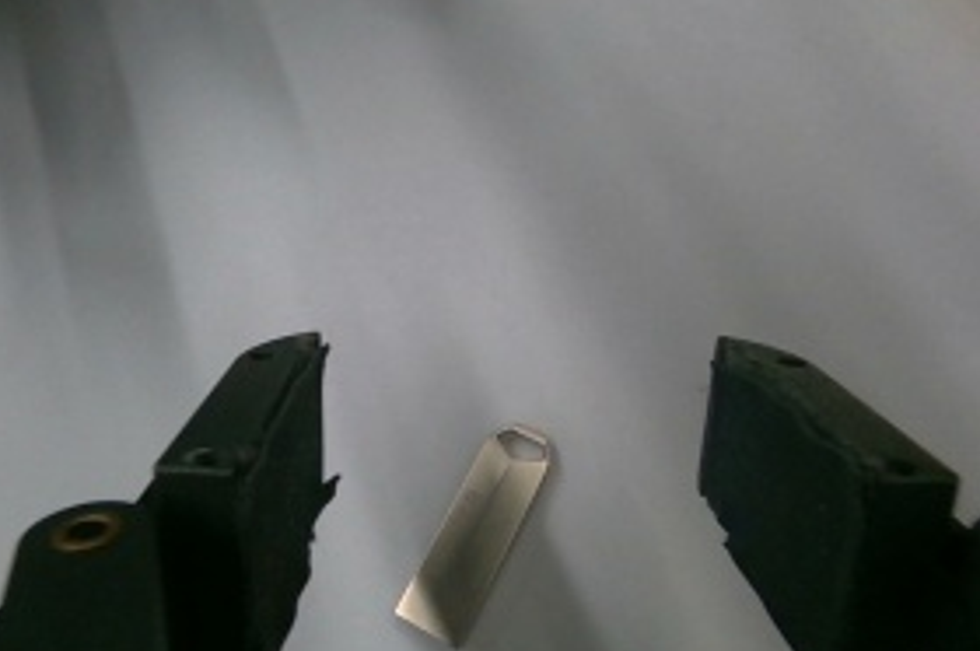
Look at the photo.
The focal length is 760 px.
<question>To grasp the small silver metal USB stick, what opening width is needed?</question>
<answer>1.2 cm</answer>
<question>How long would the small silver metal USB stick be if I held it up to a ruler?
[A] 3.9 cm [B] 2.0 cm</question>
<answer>A</answer>
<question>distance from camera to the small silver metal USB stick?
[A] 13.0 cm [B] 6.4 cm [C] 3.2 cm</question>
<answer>A</answer>
